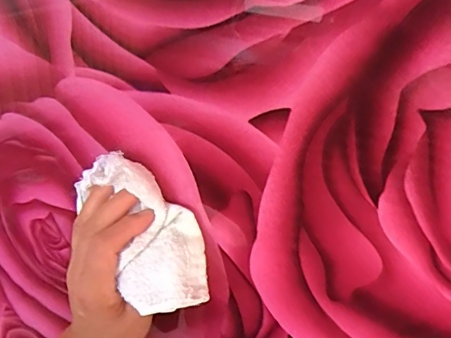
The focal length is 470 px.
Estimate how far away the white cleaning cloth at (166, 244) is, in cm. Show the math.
Edge pixels: (103, 154), (184, 308)
Physical size ≈ 13.5 cm
Apparent size = √((184 - 103)² + (308 - 154)²) = 174 px
Distance from the camera = focal length × physical size / apparent size = 470 × 13.5 / 174 = 36.5 cm
